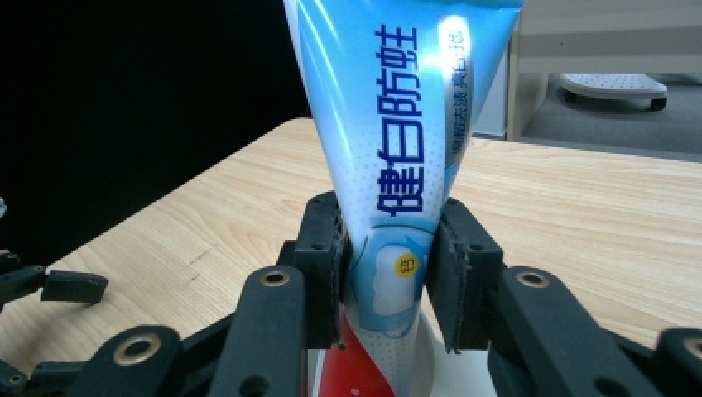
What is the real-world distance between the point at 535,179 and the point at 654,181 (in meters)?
0.09

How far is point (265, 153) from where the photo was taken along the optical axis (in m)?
0.48

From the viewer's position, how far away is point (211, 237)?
0.35 metres

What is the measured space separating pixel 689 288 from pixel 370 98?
0.25 m

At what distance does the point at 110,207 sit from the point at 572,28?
163.7cm

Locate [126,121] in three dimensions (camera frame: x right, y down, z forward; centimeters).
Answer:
(-74.2, -25.4, 118.6)

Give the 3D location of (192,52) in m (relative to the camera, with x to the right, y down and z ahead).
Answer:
(-0.572, -0.531, 1.299)

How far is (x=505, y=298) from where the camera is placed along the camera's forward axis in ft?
0.22

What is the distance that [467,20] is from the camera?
79 mm

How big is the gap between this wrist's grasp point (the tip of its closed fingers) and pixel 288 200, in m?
0.27

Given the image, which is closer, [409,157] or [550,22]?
[409,157]

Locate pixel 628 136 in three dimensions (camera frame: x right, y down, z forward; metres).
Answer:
(1.066, -0.237, 1.369)

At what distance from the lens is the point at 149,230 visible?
14.90 inches

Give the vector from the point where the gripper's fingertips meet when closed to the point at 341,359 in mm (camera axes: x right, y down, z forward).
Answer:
(-11, 34, -21)

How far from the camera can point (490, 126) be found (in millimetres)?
1454

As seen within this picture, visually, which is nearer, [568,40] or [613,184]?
[613,184]

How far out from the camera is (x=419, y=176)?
0.08 m

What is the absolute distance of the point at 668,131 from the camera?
4.412 ft

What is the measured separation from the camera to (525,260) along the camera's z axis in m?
0.25

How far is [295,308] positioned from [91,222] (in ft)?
4.65

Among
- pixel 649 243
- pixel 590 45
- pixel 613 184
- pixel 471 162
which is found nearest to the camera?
pixel 649 243

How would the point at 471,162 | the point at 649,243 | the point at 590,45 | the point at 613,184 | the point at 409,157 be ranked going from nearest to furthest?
the point at 409,157 < the point at 649,243 < the point at 613,184 < the point at 471,162 < the point at 590,45

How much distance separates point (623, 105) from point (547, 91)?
351mm

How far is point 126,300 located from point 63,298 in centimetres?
4.5

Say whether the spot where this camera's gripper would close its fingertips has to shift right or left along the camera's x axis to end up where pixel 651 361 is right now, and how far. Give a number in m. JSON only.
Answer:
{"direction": "right", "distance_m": 0.039}

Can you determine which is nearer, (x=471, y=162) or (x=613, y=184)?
(x=613, y=184)

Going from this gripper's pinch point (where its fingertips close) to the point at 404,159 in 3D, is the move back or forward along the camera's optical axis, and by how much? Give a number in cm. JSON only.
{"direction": "back", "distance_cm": 3.4}
